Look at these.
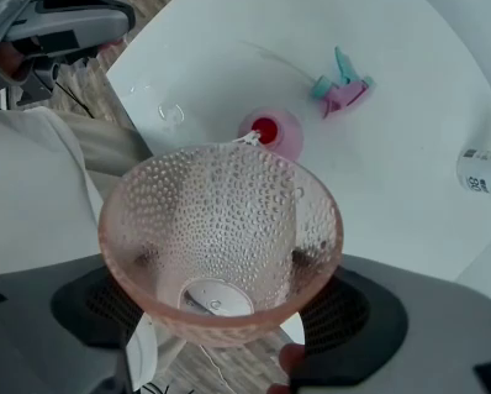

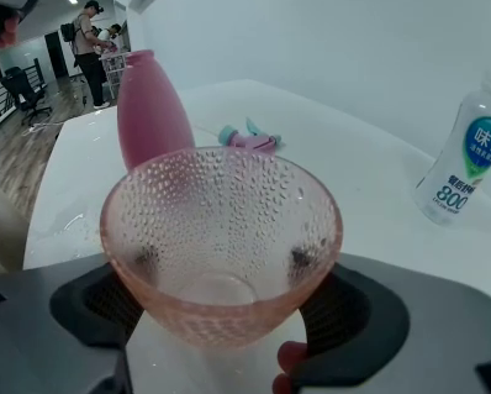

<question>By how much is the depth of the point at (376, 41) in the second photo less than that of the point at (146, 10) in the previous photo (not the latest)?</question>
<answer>62.9 centimetres.</answer>
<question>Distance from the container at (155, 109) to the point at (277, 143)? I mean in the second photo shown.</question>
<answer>19.2 centimetres.</answer>
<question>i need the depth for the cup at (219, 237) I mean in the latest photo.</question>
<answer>10.9 centimetres.</answer>
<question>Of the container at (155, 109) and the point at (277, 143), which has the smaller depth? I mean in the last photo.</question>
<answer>The container at (155, 109).</answer>
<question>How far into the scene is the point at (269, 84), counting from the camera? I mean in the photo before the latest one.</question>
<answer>25.7 centimetres.</answer>
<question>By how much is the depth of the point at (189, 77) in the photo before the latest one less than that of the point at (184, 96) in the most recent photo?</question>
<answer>16.5 centimetres.</answer>
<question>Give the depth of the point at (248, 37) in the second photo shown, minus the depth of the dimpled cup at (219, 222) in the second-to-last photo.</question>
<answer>43.9 centimetres.</answer>
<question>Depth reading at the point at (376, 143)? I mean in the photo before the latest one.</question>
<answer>24.8 centimetres.</answer>
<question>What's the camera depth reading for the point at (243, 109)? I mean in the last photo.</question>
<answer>38.6 centimetres.</answer>
